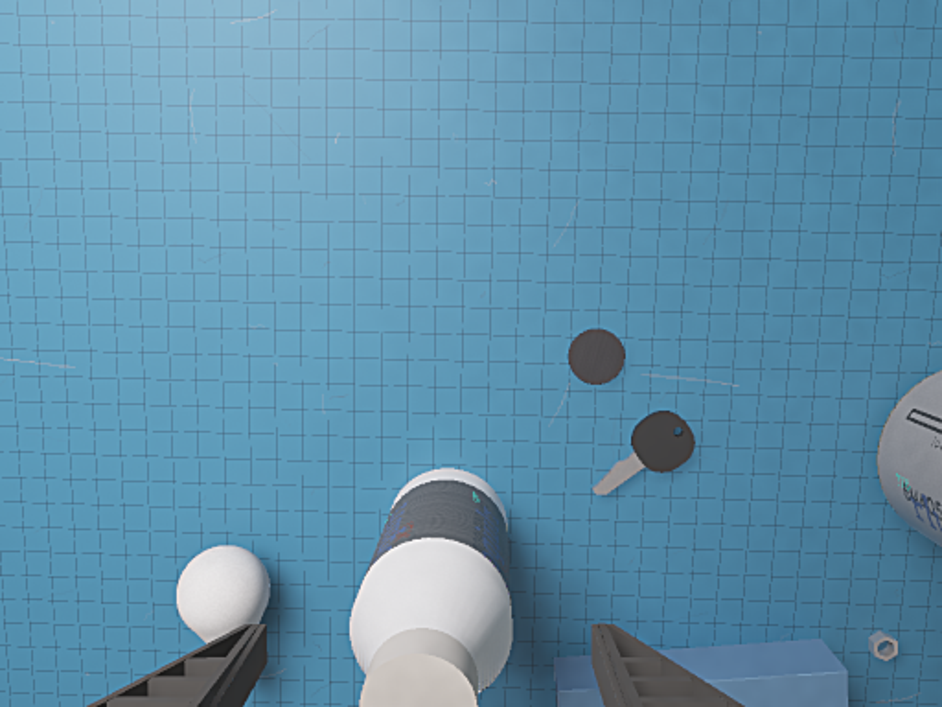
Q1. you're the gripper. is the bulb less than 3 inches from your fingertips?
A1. No

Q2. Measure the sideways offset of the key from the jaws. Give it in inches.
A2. 3.2 inches right

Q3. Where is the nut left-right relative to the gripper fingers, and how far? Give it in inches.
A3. 7.2 inches right

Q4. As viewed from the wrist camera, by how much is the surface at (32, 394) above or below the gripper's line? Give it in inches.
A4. 1.0 inches up

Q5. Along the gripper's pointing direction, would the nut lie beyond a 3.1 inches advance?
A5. Yes

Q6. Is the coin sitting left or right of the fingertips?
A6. Right

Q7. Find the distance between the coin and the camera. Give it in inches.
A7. About 12.0 inches

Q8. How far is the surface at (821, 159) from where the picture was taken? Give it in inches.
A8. About 11.5 inches

